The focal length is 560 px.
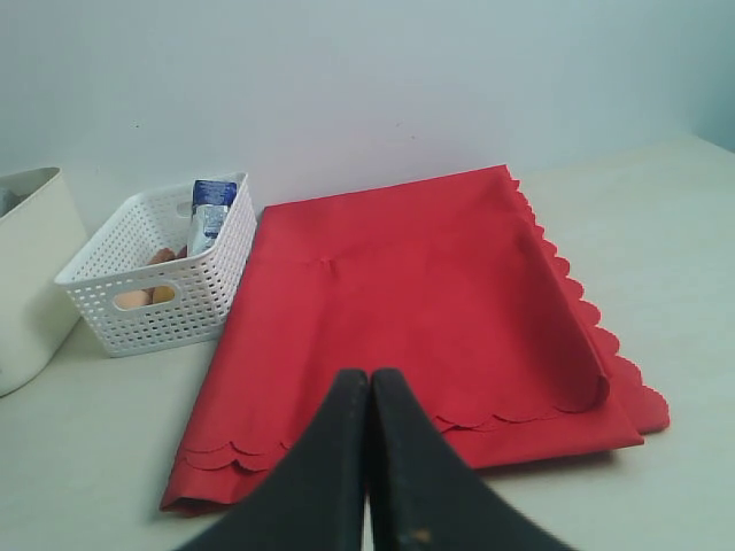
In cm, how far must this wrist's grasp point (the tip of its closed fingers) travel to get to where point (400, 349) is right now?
32.4

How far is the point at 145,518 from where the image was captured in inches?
14.21

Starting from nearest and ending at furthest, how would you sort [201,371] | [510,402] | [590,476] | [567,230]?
[590,476] < [510,402] < [201,371] < [567,230]

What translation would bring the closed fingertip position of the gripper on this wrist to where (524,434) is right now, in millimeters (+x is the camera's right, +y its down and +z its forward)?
(93, 74, 220)

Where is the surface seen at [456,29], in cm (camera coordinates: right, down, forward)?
(9.9, -24.5, 62.0)

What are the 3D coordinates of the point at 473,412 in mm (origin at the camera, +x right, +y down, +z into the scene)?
(70, 102, 366)

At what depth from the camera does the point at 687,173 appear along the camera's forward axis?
63.0 centimetres

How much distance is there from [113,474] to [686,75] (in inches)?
28.30

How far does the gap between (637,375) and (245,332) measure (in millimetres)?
304

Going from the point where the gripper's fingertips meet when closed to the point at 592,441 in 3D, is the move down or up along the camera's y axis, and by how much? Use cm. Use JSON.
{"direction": "down", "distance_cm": 7.1}

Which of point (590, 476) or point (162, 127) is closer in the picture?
point (590, 476)

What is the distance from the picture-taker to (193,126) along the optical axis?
2.121 feet

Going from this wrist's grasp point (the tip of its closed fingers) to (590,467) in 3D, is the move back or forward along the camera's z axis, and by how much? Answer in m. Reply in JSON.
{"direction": "forward", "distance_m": 0.208}

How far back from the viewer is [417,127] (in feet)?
2.196

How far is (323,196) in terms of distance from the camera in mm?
703

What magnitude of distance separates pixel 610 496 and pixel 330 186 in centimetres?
47.5

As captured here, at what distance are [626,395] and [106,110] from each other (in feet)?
1.907

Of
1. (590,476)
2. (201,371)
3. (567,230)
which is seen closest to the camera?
(590,476)

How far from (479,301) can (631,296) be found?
11.9 centimetres

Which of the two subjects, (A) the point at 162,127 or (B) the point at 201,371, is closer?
(B) the point at 201,371

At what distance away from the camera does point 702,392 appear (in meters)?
0.361

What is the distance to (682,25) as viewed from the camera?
643 mm

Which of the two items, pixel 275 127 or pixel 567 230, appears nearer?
pixel 567 230

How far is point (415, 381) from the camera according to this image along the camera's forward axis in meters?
0.406

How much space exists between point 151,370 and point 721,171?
0.620 m

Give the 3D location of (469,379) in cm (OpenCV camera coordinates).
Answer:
(7.3, 8.7, 39.7)

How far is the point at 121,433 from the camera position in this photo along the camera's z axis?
0.441 metres
